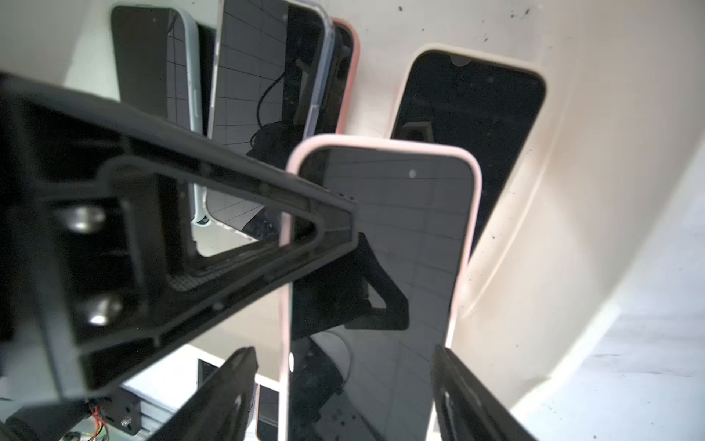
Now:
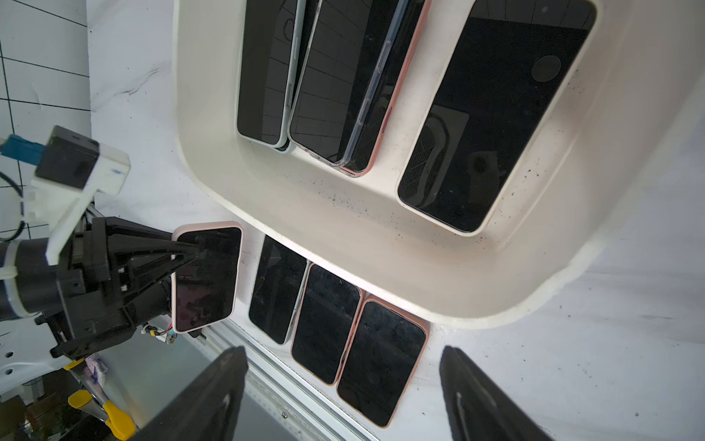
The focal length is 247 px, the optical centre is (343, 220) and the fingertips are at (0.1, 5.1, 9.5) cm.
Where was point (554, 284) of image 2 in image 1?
[540, 400]
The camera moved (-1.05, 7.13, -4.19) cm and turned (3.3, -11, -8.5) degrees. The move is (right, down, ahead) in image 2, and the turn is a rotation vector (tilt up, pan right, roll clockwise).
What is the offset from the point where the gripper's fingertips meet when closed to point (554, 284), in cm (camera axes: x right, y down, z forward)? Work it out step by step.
Same point in image 1: (540, 400)
Lens distortion: small
Without the rotation = (540, 400) rotated by (-3.3, 11, 8.5) degrees = (607, 501)
Parallax in y = 501 - 284 = 217 px
Pixels from centre = 501 - 220 = 281 px
Depth = (focal length * move down - pixels from centre * move ahead) / parallax = (247 * 7.13 - 281 * (-4.19)) / 217 = (1761.11 - (-1177.39)) / 217 = 2938.5 / 217 = 13.5 cm
Right of the camera ≈ 11.6 cm
Down from the camera ≈ 3.3 cm
Offset = (right, down, depth) - fingertips = (11.6, 3.3, 13.5) - (0.1, 5.1, 9.5) = (11.5, -1.8, 4.0) cm
Between the fingers? no
